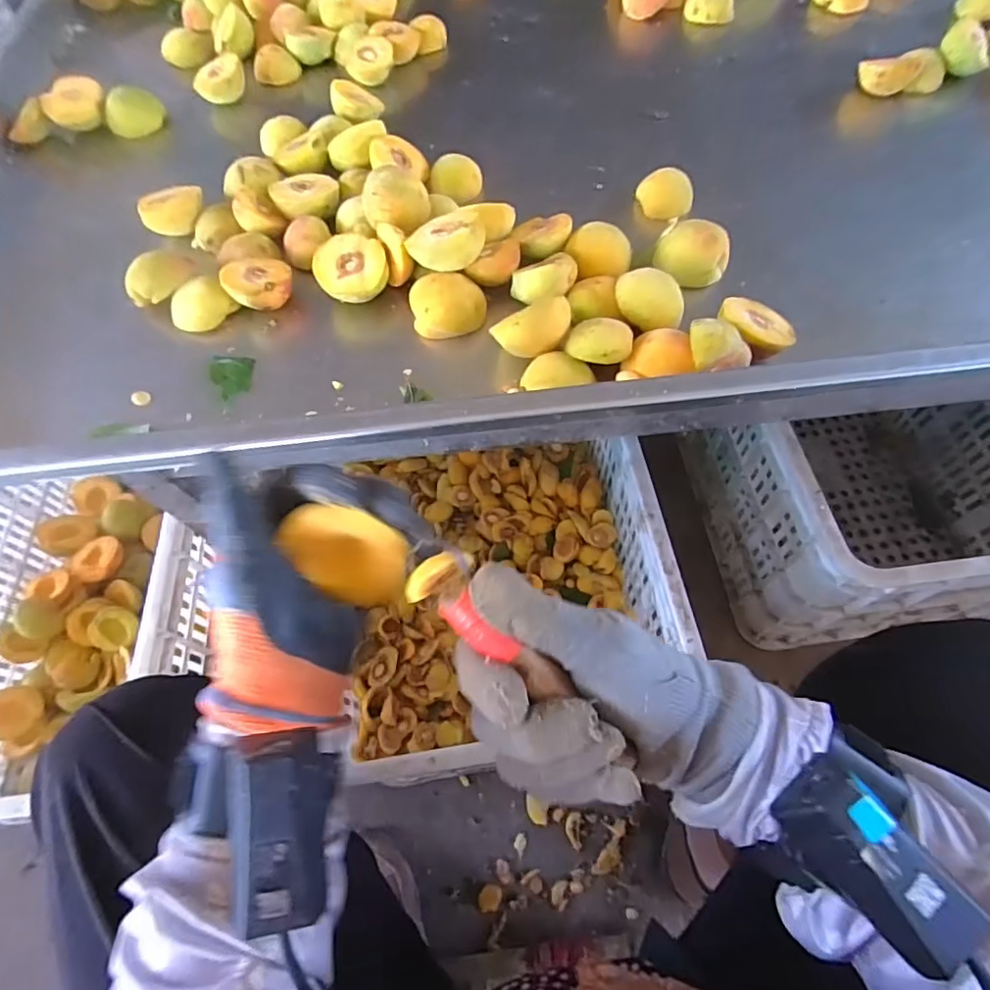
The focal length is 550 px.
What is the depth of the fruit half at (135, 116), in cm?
65.5
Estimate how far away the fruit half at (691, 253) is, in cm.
48.5
